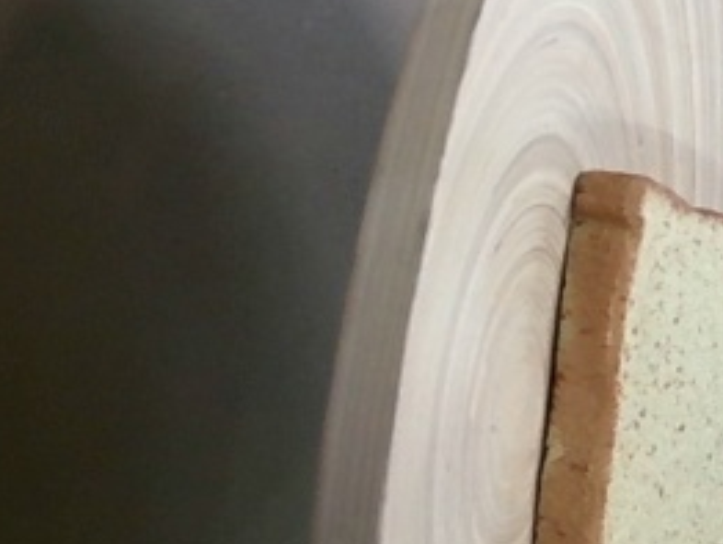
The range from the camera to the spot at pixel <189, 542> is 260 millimeters.
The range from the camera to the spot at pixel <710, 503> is 282 millimeters.
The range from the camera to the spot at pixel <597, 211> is 238 millimeters.
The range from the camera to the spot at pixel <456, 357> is 193 millimeters.
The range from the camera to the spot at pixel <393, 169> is 119 millimeters.
